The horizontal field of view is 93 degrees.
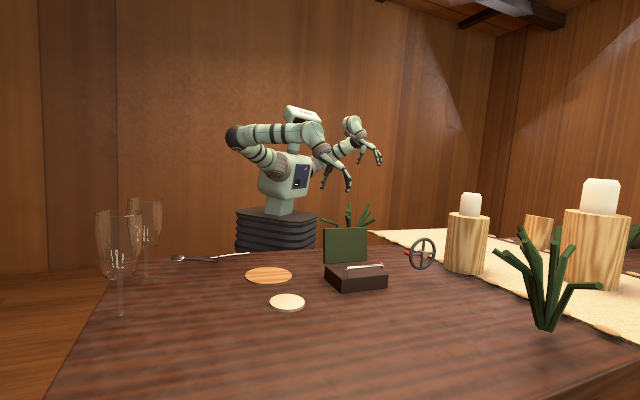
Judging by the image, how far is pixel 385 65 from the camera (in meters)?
4.031

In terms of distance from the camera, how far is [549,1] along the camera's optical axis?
12.094 ft

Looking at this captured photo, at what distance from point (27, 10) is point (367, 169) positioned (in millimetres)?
3680

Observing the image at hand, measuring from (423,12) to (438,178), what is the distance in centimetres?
231.2

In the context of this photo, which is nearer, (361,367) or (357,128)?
(361,367)

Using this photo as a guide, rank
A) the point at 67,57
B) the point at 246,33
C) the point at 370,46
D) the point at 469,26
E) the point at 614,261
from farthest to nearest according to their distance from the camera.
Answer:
the point at 469,26 > the point at 370,46 > the point at 246,33 > the point at 67,57 > the point at 614,261

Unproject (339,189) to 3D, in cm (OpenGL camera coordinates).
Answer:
(25.6, 13.8, -400.9)

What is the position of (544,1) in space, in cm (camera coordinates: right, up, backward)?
(271.5, 240.0, -369.3)

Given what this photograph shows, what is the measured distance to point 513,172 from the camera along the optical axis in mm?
4462

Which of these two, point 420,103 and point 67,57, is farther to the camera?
point 420,103

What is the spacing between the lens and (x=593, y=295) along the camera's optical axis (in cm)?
105.8

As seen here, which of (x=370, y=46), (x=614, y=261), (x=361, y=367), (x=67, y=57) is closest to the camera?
(x=361, y=367)

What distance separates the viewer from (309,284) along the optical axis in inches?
40.18

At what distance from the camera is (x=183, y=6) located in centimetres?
302.7

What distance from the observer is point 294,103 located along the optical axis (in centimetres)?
361.0

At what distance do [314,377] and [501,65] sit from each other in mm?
5475

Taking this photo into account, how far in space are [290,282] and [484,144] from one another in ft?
16.026

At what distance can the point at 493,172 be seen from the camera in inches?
187.05

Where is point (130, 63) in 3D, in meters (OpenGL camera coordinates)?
(-1.810, 1.304, -2.917)

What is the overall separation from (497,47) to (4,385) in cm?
627.7

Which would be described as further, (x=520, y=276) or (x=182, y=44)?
(x=182, y=44)

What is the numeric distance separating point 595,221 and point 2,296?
372.9 centimetres

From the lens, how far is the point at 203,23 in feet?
10.228
